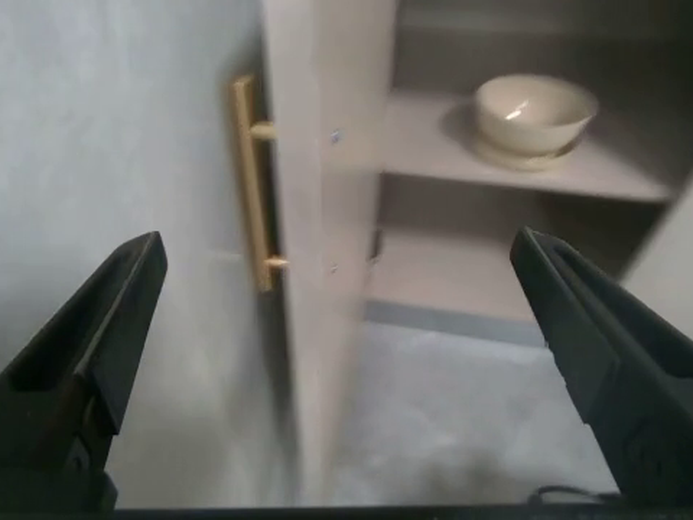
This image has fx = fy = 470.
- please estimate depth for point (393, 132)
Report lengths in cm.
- About 77 centimeters.
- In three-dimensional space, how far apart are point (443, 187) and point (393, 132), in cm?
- I get 36 centimeters.
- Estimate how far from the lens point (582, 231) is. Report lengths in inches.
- I'd say 41 inches.
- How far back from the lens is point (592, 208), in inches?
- That's 42 inches.
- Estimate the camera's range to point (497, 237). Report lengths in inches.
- Somewhere near 40 inches.
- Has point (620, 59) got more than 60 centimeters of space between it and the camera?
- yep
